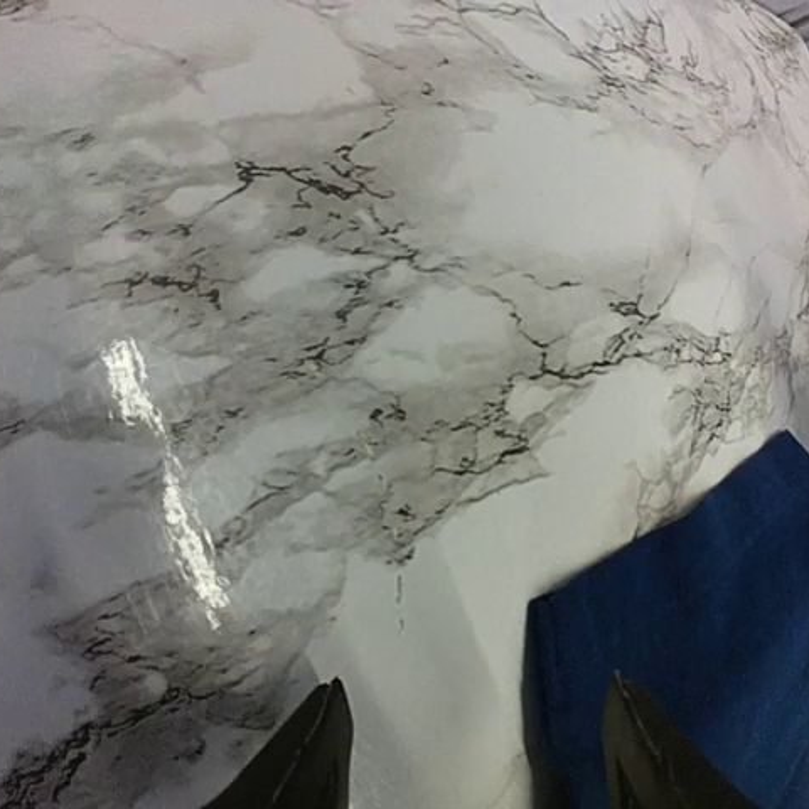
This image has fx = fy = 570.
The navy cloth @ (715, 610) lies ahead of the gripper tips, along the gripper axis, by 0.058 metres.
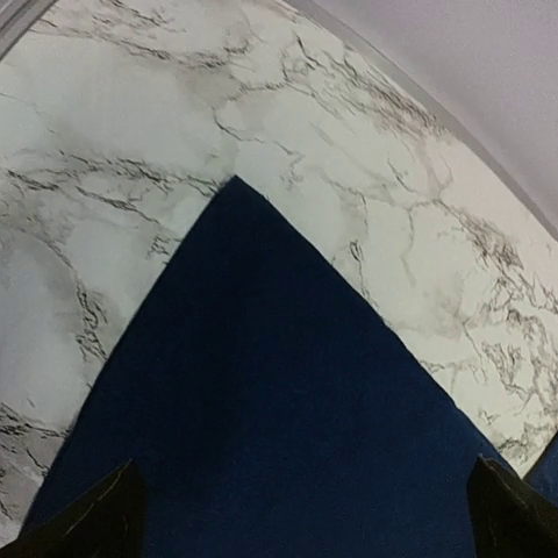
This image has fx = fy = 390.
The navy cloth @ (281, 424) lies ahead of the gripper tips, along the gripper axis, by 0.101 metres.
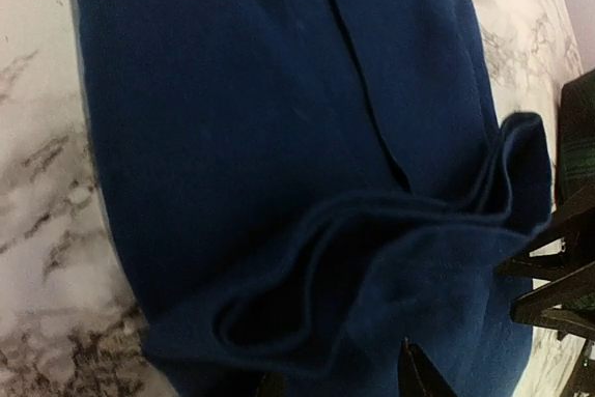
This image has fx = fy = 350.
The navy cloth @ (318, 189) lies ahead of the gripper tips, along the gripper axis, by 0.040 metres.
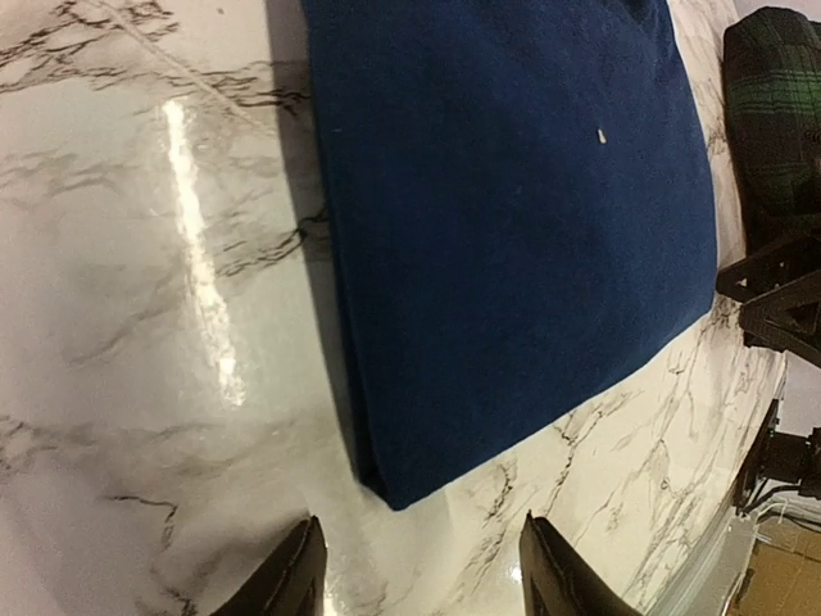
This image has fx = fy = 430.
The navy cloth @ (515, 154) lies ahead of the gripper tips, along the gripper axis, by 0.062 metres.
